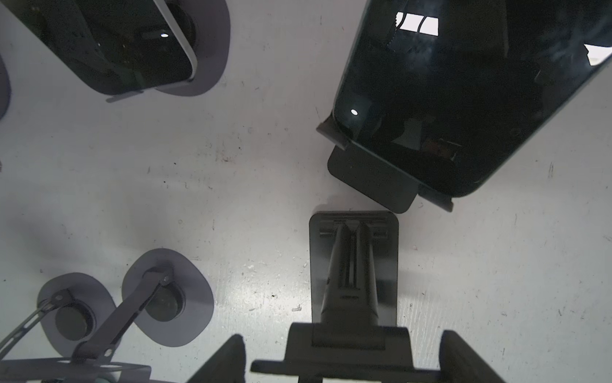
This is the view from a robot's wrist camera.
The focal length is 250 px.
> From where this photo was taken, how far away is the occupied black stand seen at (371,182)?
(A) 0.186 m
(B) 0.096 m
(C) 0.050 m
(A) 0.186 m
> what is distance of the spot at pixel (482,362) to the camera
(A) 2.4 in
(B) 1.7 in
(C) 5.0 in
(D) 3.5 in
(A) 2.4 in
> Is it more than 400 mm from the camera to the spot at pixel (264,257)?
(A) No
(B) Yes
(A) No
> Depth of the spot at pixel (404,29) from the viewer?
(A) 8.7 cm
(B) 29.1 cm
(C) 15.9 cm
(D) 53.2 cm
(A) 8.7 cm
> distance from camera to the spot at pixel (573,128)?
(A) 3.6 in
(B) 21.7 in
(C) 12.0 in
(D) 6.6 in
(D) 6.6 in
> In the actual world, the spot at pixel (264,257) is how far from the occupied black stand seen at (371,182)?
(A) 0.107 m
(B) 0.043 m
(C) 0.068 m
(A) 0.107 m
